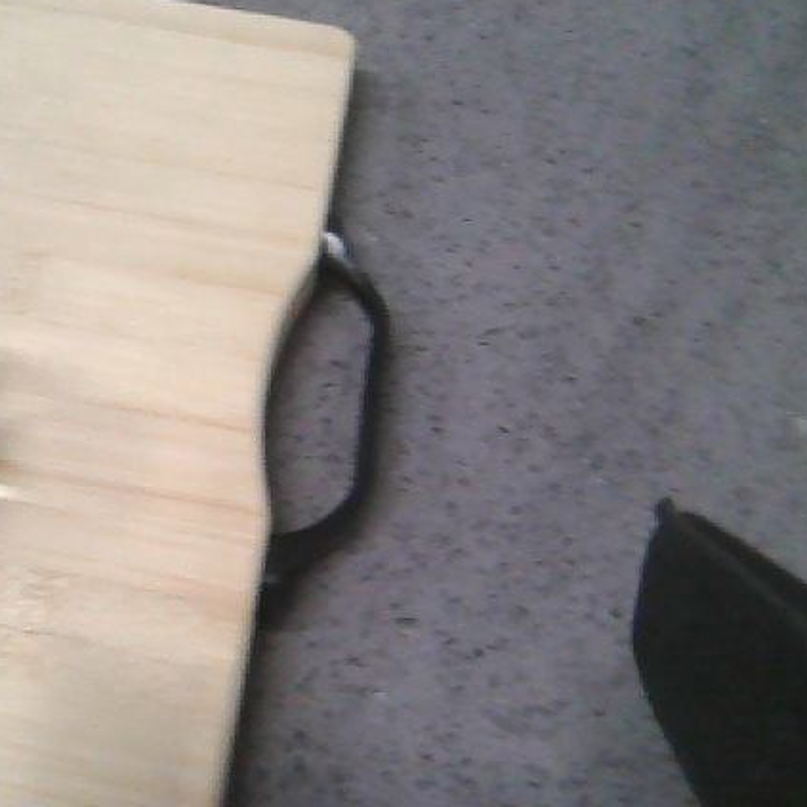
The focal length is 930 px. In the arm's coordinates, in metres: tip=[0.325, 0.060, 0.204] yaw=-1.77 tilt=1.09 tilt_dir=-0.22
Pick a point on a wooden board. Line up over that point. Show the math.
Wooden board: pixel (82, 168)
Going straight down, the gripper lands at: (291, 791)
Gap right in the image ~ -0.056 m
Gap up in the image ~ 0.150 m
Image right, in the arm's axes = (cos(yaw), sin(yaw)) = (cos(-1.77), sin(-1.77)) = (-0.198, -0.980)
Image up, in the arm's axes = (-sin(yaw), cos(yaw)) = (0.980, -0.198)
Move = gap right * image right + gap up * image up = -0.056 * (-0.198, -0.980) + 0.150 * (0.980, -0.198) = (0.158, 0.025) m
Goal = tip + move = (0.325, 0.060) + (0.158, 0.025) = (0.483, 0.085) m
Length of the move = sqrt(0.158**2 + 0.025**2) = 0.160 m
Already lined up (within 0.02 m)? 0.160 >= 0.02, so no
